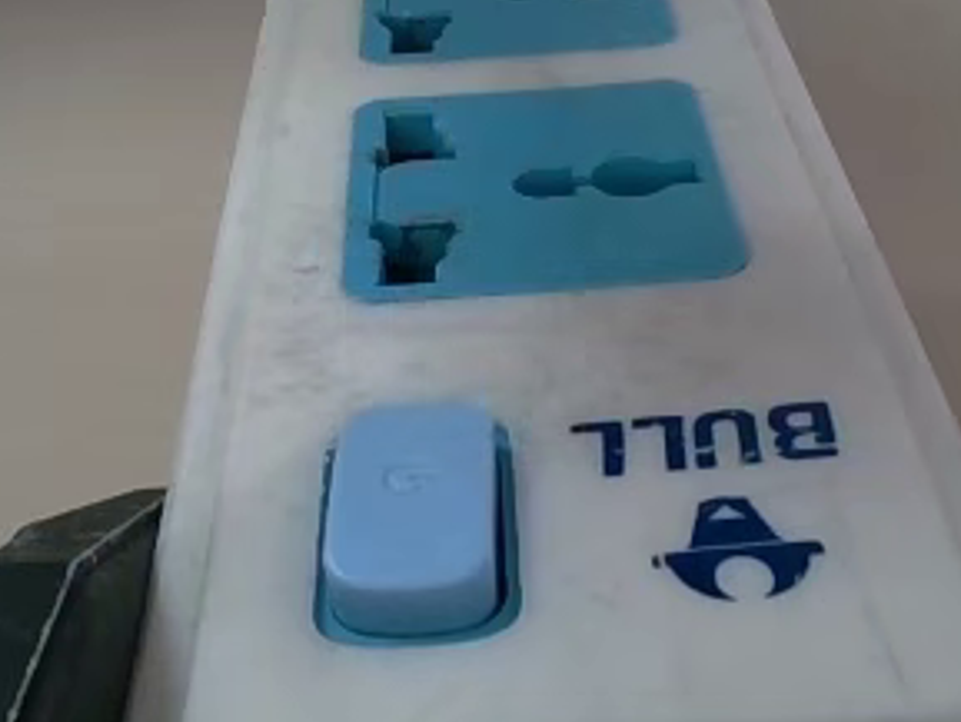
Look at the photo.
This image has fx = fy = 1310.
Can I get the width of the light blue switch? About 0.4 in, judging by the image.
